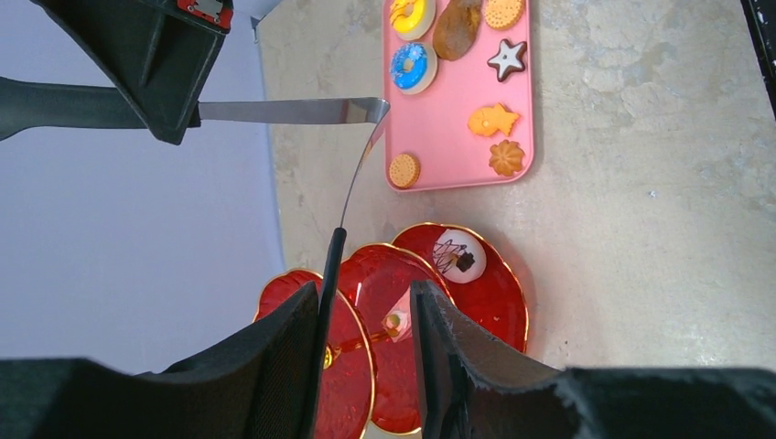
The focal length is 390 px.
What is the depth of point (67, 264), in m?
0.542
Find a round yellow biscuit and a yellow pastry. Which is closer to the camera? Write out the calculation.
Round yellow biscuit: at (405, 165), depth ~ 55.5 cm
Yellow pastry: at (491, 119), depth ~ 47.6 cm
Comparison: 47.6 < 55.5
Closer to the camera: yellow pastry
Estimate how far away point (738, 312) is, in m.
0.342
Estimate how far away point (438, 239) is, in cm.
48.8
